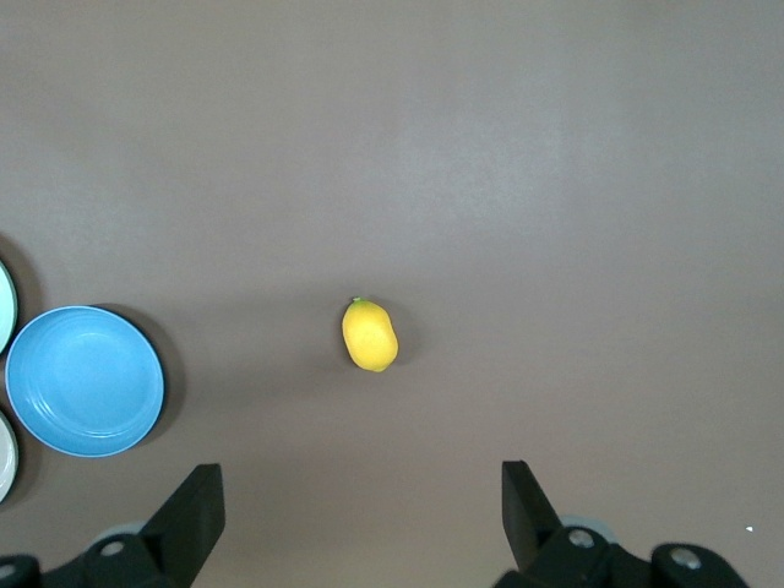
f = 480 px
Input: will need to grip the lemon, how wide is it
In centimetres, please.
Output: ~5.6 cm
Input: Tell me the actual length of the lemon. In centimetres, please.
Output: ~9.1 cm
